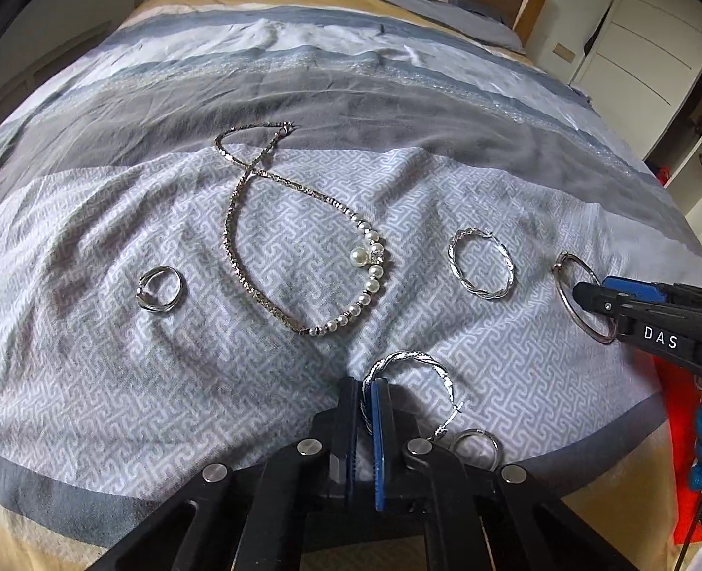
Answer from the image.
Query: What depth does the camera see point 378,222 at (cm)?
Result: It's about 13.8 cm away.
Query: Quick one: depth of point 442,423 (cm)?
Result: Roughly 9.5 cm from the viewpoint.
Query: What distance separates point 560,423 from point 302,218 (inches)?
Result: approx 5.8 in
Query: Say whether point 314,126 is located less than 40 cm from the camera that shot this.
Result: yes
